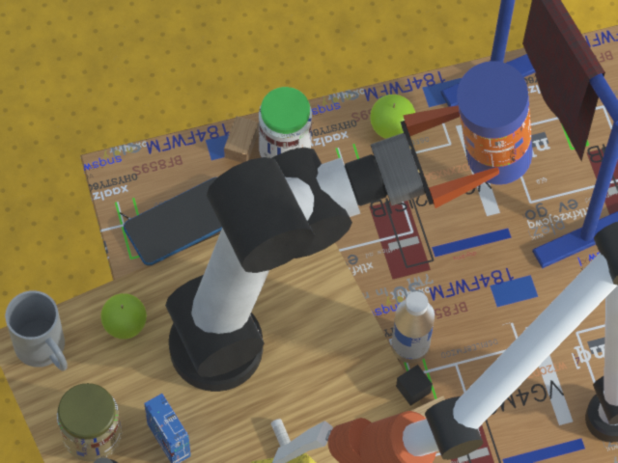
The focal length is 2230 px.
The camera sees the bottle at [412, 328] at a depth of 3.0 m.
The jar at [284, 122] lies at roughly 3.1 m from the camera.
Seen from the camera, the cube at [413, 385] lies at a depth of 3.1 m.
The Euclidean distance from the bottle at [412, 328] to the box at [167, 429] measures 0.4 m.
